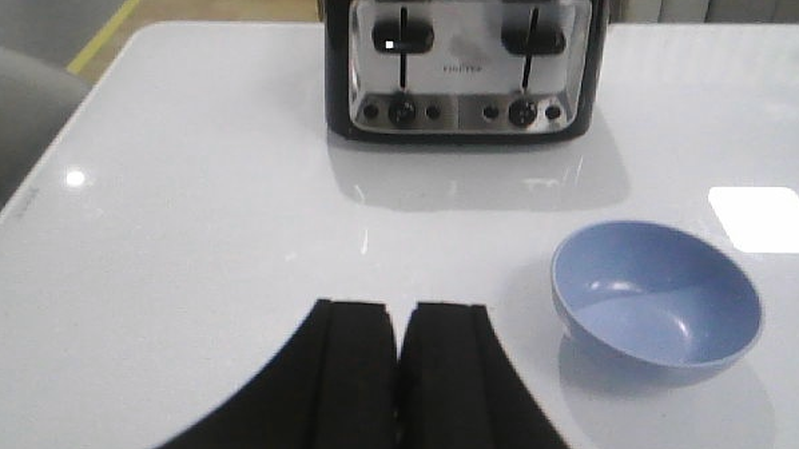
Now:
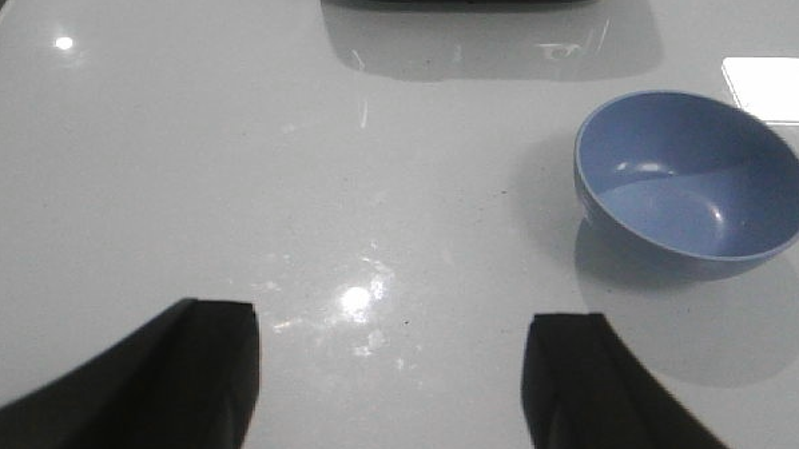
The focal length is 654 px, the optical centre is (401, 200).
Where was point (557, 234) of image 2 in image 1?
[542, 348]
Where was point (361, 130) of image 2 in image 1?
[363, 255]
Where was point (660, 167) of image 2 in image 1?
[630, 286]
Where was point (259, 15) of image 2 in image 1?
[273, 157]
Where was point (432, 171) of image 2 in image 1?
[426, 291]
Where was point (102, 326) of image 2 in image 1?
[123, 435]
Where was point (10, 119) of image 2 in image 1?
[47, 248]
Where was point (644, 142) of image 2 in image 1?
[615, 264]
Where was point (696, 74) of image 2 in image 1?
[663, 205]
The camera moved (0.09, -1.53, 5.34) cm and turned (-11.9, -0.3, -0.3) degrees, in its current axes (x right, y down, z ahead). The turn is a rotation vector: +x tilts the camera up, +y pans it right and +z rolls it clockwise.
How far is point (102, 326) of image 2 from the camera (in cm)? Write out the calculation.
Same point in image 1: (123, 435)
Lens distortion: small
Corrected for the turn = (123, 435) rotated by (11.9, 0.3, 0.3) degrees = (140, 289)
Parallax in x = 140 − 102 = 38 px
Pixels from centre = 140 − 401 = -261 px
Depth = (focal length × move right − pixels from centre × move ahead) ÷ parallax = (654 × 0.09 − (-261) × 5.34) ÷ 38 = (58.86 − (-1393.74)) ÷ 38 = 1452.6 ÷ 38 = 38.2 cm
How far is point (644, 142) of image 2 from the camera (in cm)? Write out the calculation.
Same point in image 1: (615, 264)
Lens distortion: small
Corrected for the turn = (615, 264) rotated by (11.9, 0.3, 0.3) degrees = (619, 129)
Parallax in x = 619 − 644 = -25 px
Pixels from centre = 619 − 401 = 218 px
Depth = (focal length × move right − pixels from centre × move ahead) ÷ parallax = (654 × 0.09 − 218 × 5.34) ÷ (-25) = (58.86 − 1164.12) ÷ (-25) = -1105.26 ÷ (-25) = 44.2 cm
